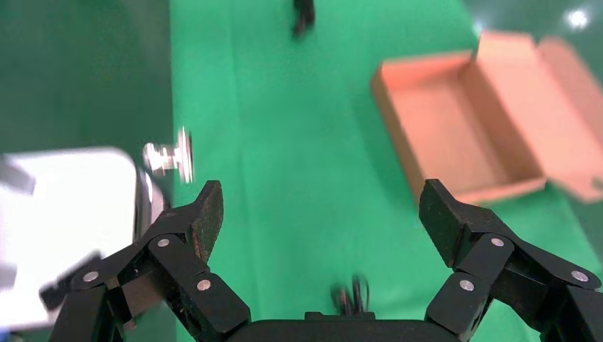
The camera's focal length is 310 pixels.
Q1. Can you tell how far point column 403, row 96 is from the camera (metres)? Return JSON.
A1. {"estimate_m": 0.53}

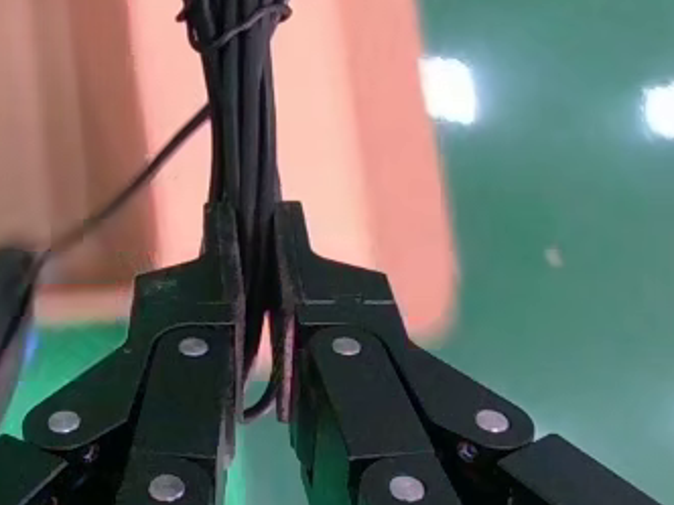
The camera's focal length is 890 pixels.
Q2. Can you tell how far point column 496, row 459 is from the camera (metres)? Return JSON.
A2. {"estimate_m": 0.10}

